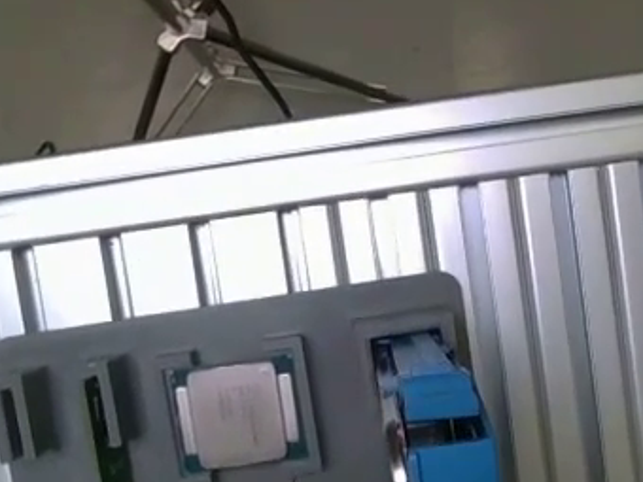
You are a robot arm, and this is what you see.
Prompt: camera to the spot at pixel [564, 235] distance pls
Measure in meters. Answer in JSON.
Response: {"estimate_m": 0.324}

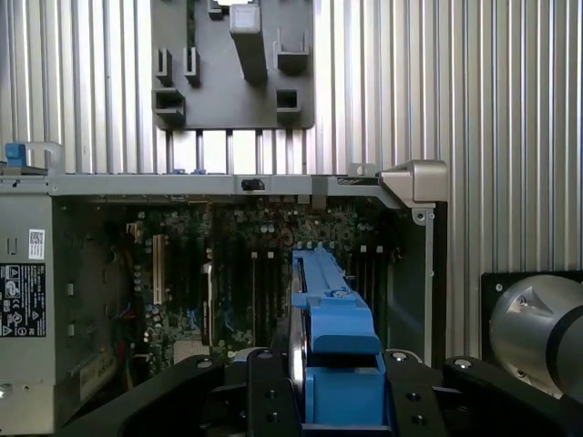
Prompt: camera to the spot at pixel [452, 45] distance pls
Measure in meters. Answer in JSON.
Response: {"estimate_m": 0.478}

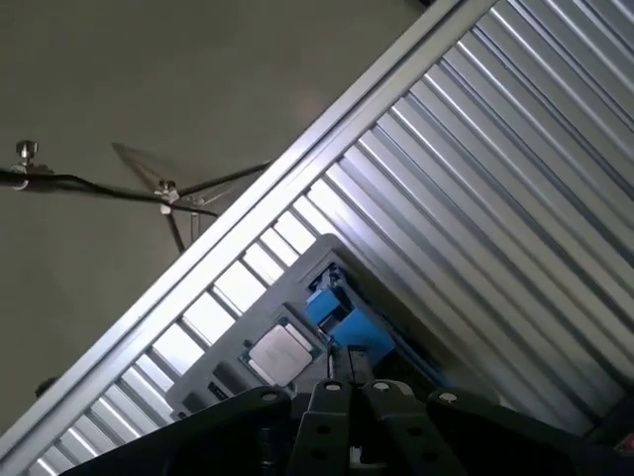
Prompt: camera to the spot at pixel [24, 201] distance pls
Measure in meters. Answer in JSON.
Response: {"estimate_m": 1.150}

